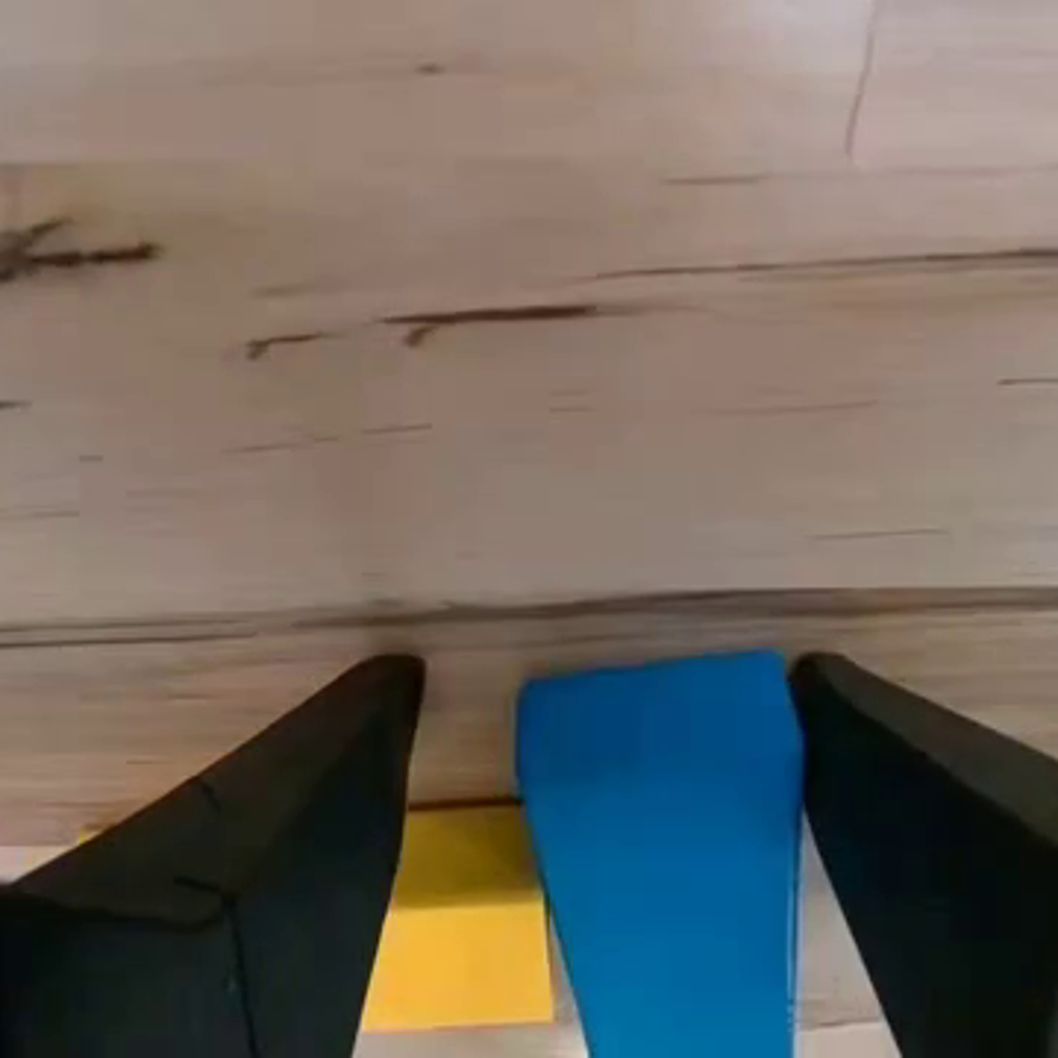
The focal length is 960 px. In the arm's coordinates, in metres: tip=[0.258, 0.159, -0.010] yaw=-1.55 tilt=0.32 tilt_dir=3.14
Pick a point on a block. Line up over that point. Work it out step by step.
Block: pixel (656, 745)
Going straight down, the gripper lands at: (615, 693)
Gap right in the image ≈ 0.003 m
Gap up in the image ≈ 0.005 m, after correcting for the viewing angle (in raw pixels, the point is below the landing spot)
Image right, in the arm's axes = (cos(yaw), sin(yaw)) = (cos(-1.55), sin(-1.55)) = (0.021, -1.000)
Image up, in the arm's axes = (-sin(yaw), cos(yaw)) = (1.000, 0.021)
Move = gap right × image right + gap up × image up = 0.003 × (0.021, -1.000) + 0.005 × (1.000, 0.021) = (0.005, -0.003) m
New position = tip + move = (0.258, 0.159) + (0.005, -0.003) = (0.263, 0.156) m
Length of the move = √(0.005² + (-0.003)²) = 0.006 m
Lined up already (within 0.02 m)? 0.006 < 0.02, so yes
